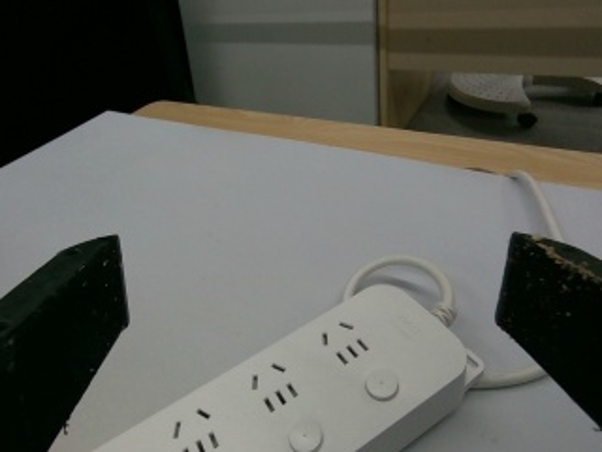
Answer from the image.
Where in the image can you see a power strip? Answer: x=320, y=396
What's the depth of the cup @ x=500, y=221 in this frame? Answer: Not found.
